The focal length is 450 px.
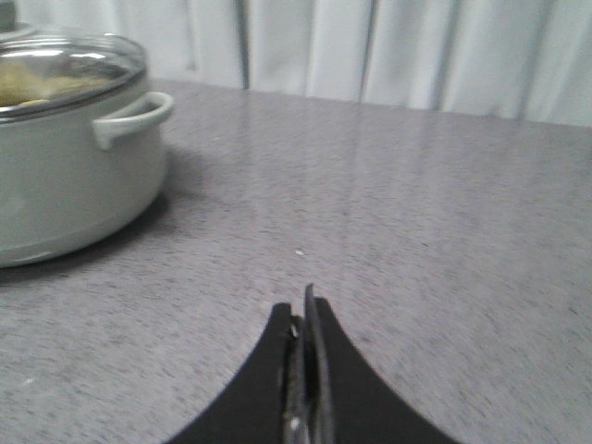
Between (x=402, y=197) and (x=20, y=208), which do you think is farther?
(x=402, y=197)

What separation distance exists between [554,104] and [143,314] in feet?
2.092

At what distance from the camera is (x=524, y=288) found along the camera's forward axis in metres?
0.378

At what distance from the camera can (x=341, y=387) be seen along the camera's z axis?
0.076 metres

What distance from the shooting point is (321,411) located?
0.239 feet

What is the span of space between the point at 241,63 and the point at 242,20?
2.60 inches

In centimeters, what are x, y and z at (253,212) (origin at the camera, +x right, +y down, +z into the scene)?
(-4.0, 0.1, 46.5)

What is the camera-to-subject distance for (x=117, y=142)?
1.190ft

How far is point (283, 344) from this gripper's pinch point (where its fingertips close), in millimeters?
27

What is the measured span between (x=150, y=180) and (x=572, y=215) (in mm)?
422

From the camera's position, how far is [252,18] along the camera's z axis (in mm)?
707

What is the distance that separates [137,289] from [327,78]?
0.495 m

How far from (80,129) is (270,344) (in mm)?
304

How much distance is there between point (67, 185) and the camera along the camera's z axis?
1.141 ft

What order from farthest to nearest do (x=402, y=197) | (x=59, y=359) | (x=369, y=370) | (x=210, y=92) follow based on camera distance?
(x=210, y=92) > (x=402, y=197) > (x=59, y=359) > (x=369, y=370)

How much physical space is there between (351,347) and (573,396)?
279 millimetres

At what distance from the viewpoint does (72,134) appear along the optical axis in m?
0.336

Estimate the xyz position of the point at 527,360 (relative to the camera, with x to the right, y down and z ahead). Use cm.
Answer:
(16.2, 10.3, 31.7)

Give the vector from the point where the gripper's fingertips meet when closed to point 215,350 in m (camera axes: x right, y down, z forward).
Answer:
(-0.057, 0.064, 0.201)

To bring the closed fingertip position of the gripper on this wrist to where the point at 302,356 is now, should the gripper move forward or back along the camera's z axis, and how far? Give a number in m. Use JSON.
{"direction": "back", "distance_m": 0.021}

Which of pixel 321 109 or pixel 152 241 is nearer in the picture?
pixel 152 241

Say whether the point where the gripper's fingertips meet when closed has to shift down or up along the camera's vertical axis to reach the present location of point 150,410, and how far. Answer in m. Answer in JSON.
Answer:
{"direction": "down", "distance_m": 0.089}

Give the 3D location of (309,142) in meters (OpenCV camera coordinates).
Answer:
(0.022, -0.091, 0.608)

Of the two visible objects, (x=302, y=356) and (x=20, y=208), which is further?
(x=20, y=208)

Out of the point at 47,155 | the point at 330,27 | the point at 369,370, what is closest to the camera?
the point at 369,370

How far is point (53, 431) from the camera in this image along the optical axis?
0.871ft

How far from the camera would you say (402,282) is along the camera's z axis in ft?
1.246
